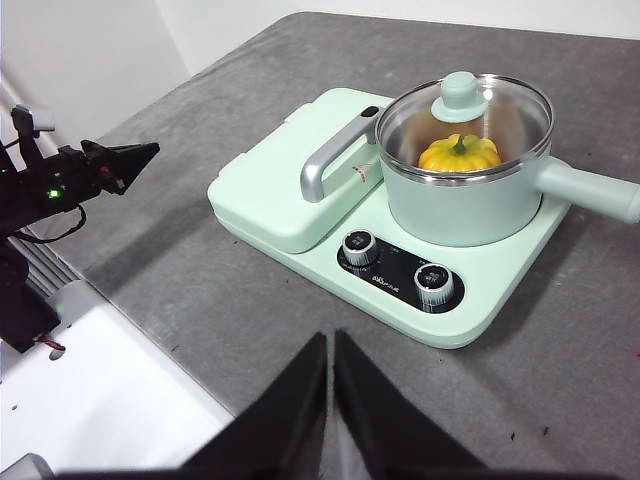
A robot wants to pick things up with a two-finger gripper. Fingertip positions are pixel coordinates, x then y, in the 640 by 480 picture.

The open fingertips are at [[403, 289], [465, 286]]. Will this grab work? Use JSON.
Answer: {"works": true}

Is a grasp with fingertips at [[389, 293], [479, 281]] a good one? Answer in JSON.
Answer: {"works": true}

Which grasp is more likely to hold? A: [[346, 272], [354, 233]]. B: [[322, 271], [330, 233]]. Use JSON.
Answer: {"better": "A", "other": "misses"}

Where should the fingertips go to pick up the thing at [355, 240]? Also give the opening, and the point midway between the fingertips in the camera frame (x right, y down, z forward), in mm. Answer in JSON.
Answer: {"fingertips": [[350, 226], [363, 281]], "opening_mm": 78, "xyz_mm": [29, 14, 452]}

